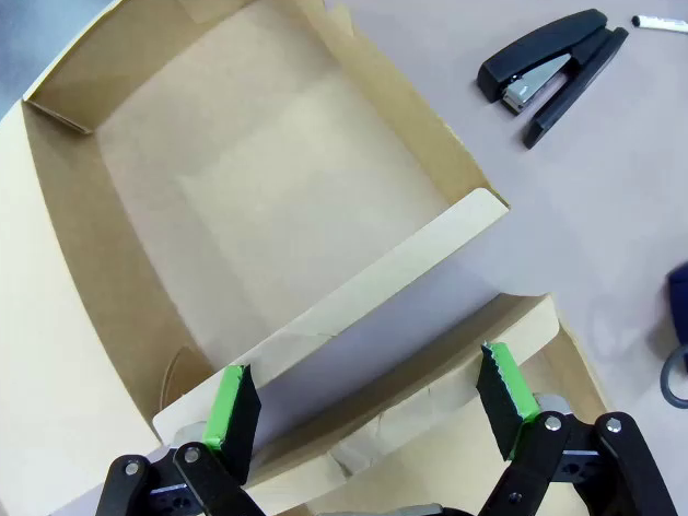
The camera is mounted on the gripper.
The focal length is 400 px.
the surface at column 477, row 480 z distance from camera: 22.2 centimeters
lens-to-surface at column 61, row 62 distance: 19.0 centimeters
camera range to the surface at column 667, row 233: 21.7 centimeters
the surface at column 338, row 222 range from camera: 24.4 centimeters
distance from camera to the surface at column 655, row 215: 21.9 centimeters
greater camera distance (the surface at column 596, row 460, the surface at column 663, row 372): the surface at column 663, row 372
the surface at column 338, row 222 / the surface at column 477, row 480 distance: 19.2 centimeters
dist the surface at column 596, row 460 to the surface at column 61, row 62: 33.1 centimeters
